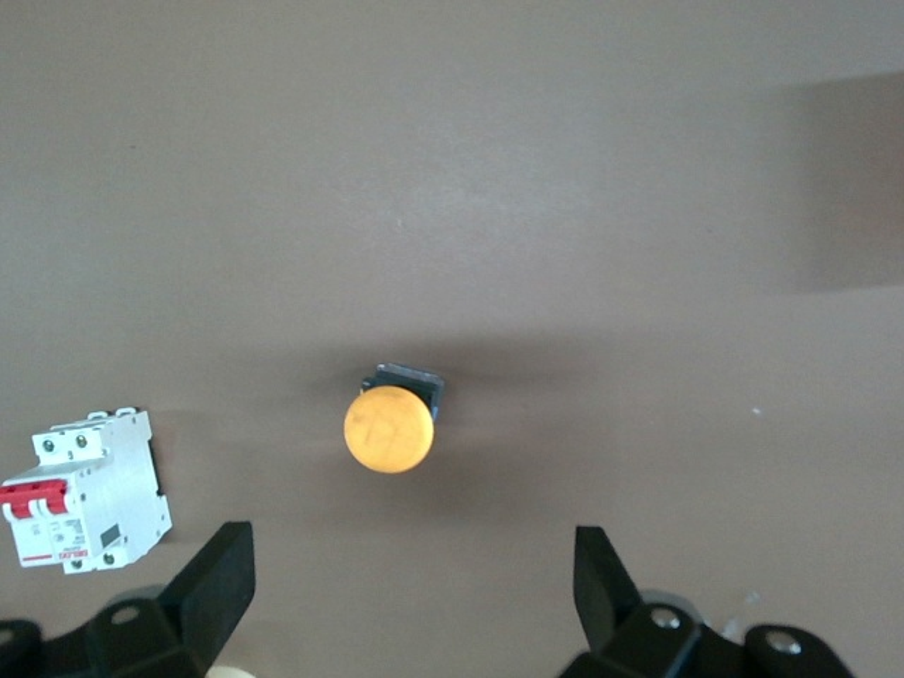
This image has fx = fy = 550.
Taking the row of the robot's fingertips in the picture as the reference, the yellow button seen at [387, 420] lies above it.
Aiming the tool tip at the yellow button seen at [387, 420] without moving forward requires 18 mm to the left and 17 mm up.
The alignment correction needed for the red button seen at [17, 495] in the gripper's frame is 193 mm to the left and 22 mm down.
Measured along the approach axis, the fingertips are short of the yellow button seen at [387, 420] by 77 mm.
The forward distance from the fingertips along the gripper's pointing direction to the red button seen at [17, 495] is 89 mm.
